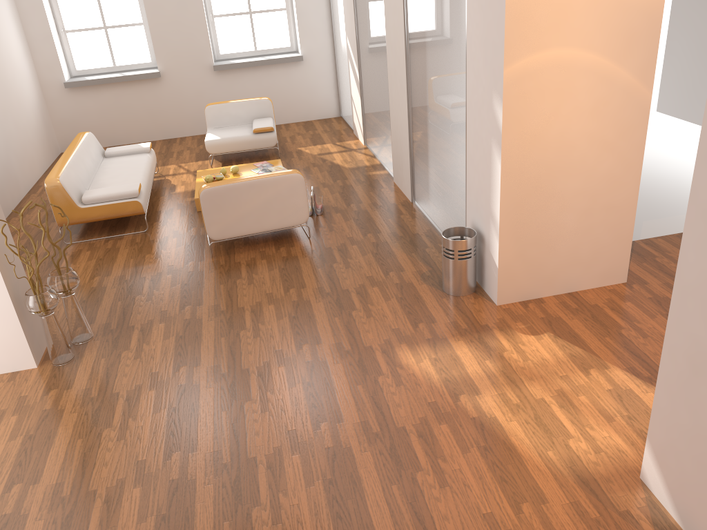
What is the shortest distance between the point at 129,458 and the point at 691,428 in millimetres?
2690

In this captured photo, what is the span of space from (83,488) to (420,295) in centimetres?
252

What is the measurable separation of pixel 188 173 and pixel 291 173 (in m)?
2.92

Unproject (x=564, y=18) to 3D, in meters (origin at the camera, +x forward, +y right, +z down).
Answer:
(3.53, 1.22, -1.42)

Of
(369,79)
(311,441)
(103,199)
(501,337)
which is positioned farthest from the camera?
(369,79)

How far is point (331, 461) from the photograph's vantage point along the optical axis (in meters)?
3.11

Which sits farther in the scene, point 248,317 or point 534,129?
point 248,317

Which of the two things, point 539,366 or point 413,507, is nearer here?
point 413,507

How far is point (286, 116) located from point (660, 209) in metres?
5.51

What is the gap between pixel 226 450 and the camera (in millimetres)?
3248

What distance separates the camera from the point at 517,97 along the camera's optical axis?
12.1ft

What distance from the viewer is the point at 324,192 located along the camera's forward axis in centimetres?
670

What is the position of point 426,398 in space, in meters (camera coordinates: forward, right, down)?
(3.49, 0.42, 0.76)

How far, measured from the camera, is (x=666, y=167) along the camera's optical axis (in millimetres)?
8981

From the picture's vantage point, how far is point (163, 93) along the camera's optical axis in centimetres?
911

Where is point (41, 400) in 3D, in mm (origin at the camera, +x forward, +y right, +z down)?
(3767, -1918, 835)

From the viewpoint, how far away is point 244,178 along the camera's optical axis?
5.22m

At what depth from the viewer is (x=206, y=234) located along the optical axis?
5.89m

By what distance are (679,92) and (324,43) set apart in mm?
4995

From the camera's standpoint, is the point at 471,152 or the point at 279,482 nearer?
the point at 279,482

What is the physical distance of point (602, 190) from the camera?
4082 mm

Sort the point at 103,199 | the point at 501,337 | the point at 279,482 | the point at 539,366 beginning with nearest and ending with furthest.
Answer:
the point at 279,482 < the point at 539,366 < the point at 501,337 < the point at 103,199

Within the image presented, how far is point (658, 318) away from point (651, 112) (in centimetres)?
909
